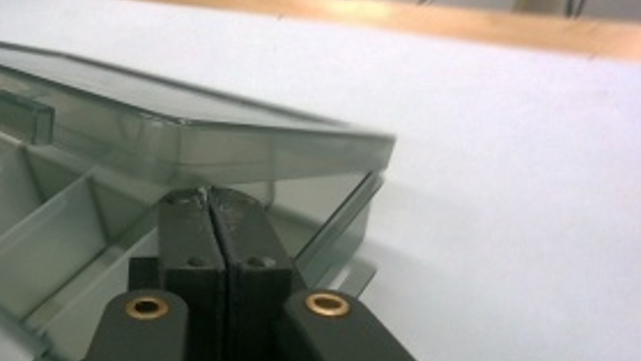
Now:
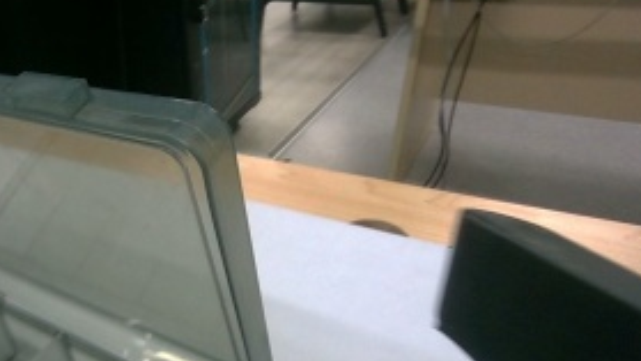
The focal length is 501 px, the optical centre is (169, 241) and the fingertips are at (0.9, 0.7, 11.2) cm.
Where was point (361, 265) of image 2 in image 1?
[485, 76]
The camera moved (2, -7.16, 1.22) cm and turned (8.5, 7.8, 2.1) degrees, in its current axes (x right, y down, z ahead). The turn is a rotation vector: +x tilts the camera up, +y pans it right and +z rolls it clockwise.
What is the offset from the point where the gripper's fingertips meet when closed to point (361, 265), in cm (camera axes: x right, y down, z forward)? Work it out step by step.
Match in image 1: (485, 76)
Lens distortion: small
Without the rotation = (485, 76) rotated by (-8.5, -7.8, -2.1) degrees = (383, 155)
Parallax in y = 155 - 265 = -110 px
Pixels from centre = 155 - 241 = -86 px
Depth = (focal length * move down - pixels from centre * move ahead) / parallax = (501 * (-7.16) - (-86) * 1.22) / (-110) = (-3587.16 - (-104.92)) / (-110) = -3482.24 / (-110) = 31.7 cm
Right of the camera = (x - centre x) * depth / focal length = (361 - 169) * 31.7 / 501 = 12.1 cm
Down from the camera = (y - centre y) * depth / focal length = (265 - 241) * 31.7 / 501 = 1.5 cm
Offset = (right, down, depth) - fingertips = (12.1, 1.5, 31.7) - (0.9, 0.7, 11.2) = (11.2, 0.8, 20.5) cm
Between the fingers? no
